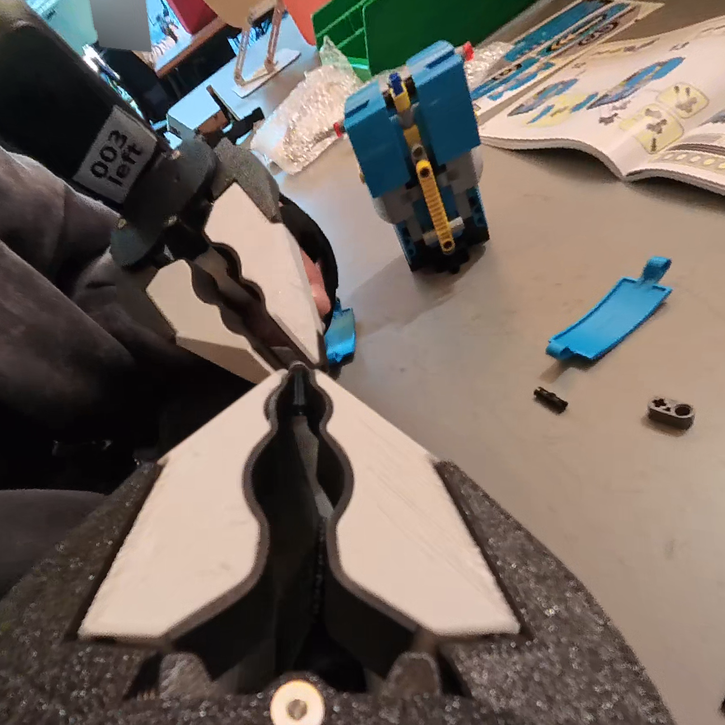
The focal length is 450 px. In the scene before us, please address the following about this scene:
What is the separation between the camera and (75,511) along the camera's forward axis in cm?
20.9

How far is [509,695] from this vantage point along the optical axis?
0.054 meters

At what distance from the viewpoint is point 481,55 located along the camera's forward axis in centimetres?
50.9

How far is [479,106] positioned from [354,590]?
0.530 meters

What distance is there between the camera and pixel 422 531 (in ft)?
0.255

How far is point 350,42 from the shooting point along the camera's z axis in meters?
0.737

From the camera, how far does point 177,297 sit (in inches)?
7.53

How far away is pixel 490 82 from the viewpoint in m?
0.527

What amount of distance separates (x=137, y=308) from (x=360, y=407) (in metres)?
0.142

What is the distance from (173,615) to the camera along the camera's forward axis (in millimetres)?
58

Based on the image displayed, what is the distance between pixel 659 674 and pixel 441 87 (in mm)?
270

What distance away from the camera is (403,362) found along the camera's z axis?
28.8 centimetres

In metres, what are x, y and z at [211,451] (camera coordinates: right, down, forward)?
(-0.033, 0.020, 0.093)

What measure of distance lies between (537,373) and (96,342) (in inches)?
11.42

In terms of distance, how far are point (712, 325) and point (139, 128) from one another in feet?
0.911

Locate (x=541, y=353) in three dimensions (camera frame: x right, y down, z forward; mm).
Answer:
(90, -1, 252)

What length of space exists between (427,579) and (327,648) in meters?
0.126

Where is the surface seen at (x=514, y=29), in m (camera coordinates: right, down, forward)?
(0.164, -0.369, 0.603)
